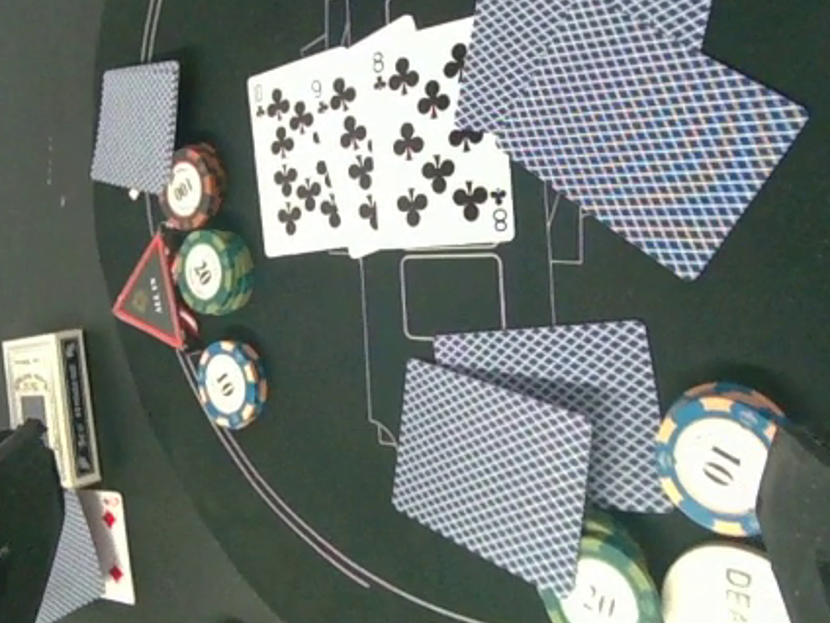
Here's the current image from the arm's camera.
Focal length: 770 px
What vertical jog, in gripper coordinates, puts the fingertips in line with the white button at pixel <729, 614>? The gripper's vertical error to the white button at pixel <729, 614>, expressed in its own frame, is 14.3 centimetres down.
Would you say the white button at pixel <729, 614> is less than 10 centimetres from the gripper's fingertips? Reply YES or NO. NO
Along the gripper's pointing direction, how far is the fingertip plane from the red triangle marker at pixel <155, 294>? 26.0 centimetres.
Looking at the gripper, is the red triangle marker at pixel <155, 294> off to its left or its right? For the red triangle marker at pixel <155, 294>, it's left.
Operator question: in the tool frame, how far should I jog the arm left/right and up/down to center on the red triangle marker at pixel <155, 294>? The alignment correction needed for the red triangle marker at pixel <155, 294> in the gripper's own frame is 12.7 centimetres left and 14.3 centimetres down.
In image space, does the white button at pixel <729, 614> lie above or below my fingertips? The white button at pixel <729, 614> appears below the fingertips in the frame.
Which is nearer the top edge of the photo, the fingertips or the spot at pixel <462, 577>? The fingertips are nearer the top of the photo than the spot at pixel <462, 577>.
